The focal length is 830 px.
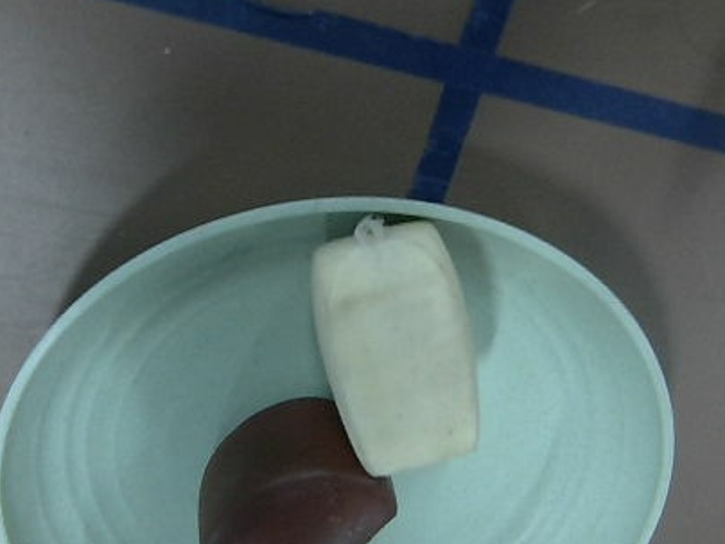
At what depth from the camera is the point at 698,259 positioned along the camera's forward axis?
24.4 centimetres

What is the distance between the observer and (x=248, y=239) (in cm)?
21.2

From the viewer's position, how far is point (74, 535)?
0.833 feet

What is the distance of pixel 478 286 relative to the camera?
9.20 inches

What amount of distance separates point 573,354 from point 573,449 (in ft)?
0.127

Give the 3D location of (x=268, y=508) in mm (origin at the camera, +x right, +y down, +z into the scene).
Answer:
(-25, 63, 220)

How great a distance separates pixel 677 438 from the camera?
0.276 meters

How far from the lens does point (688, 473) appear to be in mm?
284

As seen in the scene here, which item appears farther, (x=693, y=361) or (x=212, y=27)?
(x=693, y=361)

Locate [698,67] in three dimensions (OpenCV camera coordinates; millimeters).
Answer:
(87, -53, 217)

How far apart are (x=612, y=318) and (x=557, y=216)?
3.2 cm

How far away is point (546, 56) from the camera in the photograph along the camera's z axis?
0.693 ft

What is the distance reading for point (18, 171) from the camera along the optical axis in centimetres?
21.0

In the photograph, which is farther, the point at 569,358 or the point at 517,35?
the point at 569,358

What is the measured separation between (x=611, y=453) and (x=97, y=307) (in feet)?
0.524

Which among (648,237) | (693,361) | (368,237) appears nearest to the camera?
(368,237)

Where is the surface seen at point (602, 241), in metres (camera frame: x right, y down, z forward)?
(0.068, -0.009, 0.238)

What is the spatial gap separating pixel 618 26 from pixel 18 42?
146mm

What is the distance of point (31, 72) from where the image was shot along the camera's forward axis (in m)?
0.199

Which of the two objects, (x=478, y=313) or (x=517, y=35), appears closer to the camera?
(x=517, y=35)

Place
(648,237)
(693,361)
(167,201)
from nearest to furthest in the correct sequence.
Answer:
(167,201) < (648,237) < (693,361)

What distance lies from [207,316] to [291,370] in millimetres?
31

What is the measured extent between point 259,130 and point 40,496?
0.126 m
